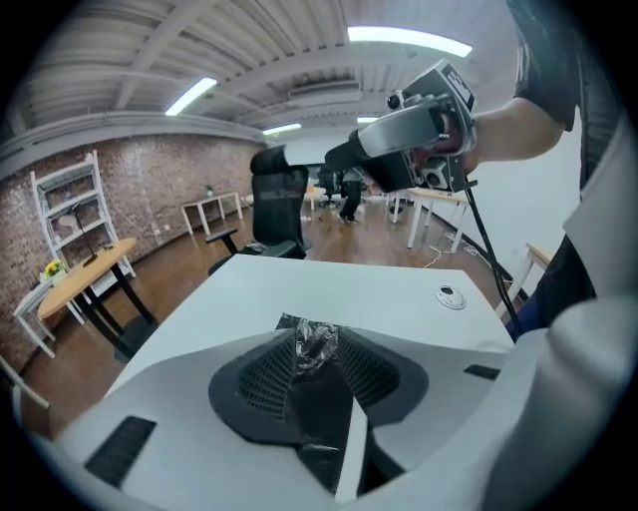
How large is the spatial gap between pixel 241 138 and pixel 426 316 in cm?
605.7

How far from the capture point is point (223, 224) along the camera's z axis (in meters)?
3.431

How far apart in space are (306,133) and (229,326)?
6.423 meters

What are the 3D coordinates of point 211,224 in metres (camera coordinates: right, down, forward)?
(-2.747, -0.723, 3.482)

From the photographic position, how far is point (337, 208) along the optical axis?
14.097ft

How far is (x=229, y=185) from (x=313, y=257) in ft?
13.204

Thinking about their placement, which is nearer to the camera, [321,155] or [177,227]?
[177,227]

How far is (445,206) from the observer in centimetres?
295.5

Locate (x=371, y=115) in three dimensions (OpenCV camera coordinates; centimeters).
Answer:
(185.2, -455.0, 382.1)

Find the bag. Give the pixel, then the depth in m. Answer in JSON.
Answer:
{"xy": [317, 343], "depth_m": 0.183}

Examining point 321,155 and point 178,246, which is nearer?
point 178,246

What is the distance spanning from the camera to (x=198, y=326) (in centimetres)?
19.8

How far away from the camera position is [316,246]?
7.330ft

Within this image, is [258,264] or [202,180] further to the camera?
[202,180]

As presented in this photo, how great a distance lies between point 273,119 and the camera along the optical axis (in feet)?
12.498

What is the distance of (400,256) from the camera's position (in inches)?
71.61

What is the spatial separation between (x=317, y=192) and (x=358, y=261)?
0.963 metres

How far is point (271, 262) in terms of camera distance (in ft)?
1.169
